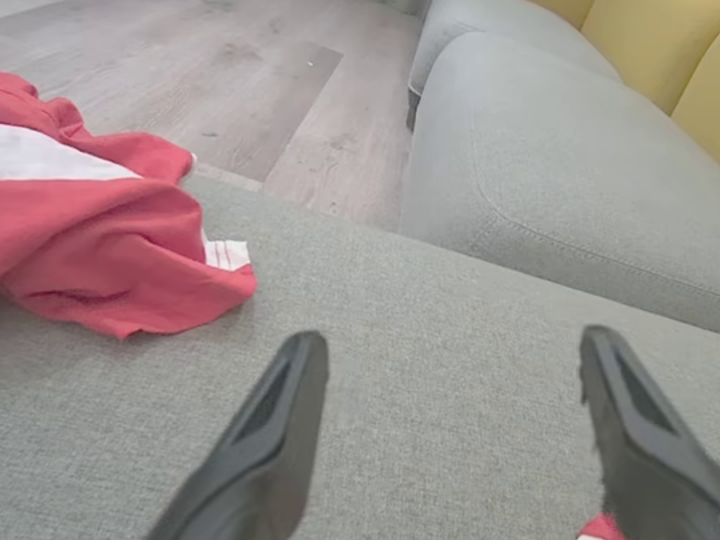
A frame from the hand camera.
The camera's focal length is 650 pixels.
The image puts the point at <28, 450> at a depth of 238mm.
Between the point at <512, 520> and the point at <328, 110>, the more distant from the lens is the point at <328, 110>.
Going straight from the point at <376, 143> to the point at <28, 450> covers 1525mm.
